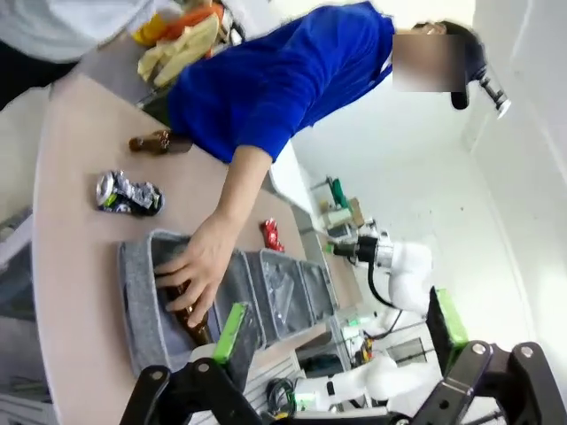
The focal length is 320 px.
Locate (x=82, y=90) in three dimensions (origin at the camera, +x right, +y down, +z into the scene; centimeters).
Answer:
(-36.9, -23.2, 47.5)

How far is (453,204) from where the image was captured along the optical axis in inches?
136.55

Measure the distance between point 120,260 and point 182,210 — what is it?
25.6cm

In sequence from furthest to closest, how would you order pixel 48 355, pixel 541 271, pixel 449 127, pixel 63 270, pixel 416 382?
1. pixel 449 127
2. pixel 541 271
3. pixel 416 382
4. pixel 63 270
5. pixel 48 355

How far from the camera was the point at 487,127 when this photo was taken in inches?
111.06

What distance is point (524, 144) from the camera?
2.269 m

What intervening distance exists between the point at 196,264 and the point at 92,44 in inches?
14.90

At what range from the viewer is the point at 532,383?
0.212 feet

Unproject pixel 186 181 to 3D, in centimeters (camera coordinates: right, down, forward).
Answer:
(-23.1, -8.6, 73.1)

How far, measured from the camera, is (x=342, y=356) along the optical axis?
2128 mm

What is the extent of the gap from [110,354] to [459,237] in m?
3.764

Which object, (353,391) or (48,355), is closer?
(48,355)

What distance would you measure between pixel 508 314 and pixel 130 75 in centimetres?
442.7

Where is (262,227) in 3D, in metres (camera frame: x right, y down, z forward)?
(-0.073, 0.033, 1.085)

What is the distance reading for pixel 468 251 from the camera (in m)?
3.282

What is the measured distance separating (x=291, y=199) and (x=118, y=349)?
1251 mm

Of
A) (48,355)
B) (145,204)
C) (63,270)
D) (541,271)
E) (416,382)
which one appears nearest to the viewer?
(48,355)

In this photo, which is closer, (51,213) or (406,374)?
(51,213)

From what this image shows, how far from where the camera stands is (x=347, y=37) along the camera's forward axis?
0.640m

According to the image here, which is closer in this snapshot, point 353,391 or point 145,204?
point 145,204

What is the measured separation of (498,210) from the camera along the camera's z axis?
316.6 cm

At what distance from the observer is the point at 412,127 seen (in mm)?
3210

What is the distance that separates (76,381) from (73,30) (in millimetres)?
459
